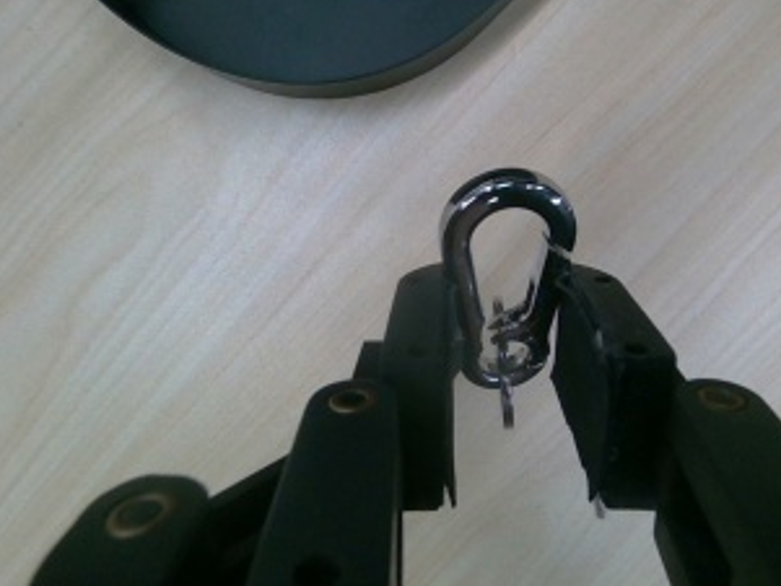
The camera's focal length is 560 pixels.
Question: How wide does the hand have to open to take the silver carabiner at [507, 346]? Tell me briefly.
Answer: To grasp the silver carabiner at [507, 346], the gripper must open about 1.9 centimeters.

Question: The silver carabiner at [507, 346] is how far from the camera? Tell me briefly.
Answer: Seen from the camera, the silver carabiner at [507, 346] lies at a depth of 11.0 centimeters.

